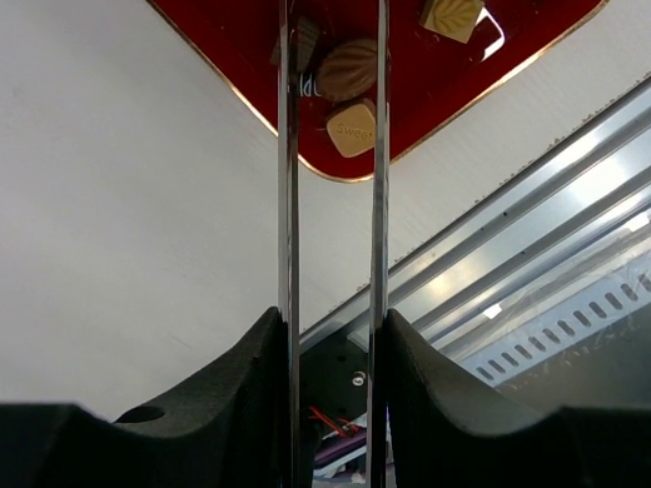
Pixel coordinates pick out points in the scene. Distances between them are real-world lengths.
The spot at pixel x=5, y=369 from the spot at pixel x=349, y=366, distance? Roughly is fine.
277 mm.
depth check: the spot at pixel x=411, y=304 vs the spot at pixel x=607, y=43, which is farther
The spot at pixel x=411, y=304.
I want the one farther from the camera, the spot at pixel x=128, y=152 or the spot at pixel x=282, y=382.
The spot at pixel x=128, y=152.
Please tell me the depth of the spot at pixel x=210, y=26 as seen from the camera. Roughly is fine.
232 mm.
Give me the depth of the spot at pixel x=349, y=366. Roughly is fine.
353 mm.
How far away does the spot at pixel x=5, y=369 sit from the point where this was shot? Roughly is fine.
396 mm.
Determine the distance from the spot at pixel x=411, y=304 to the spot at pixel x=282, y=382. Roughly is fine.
209 mm.
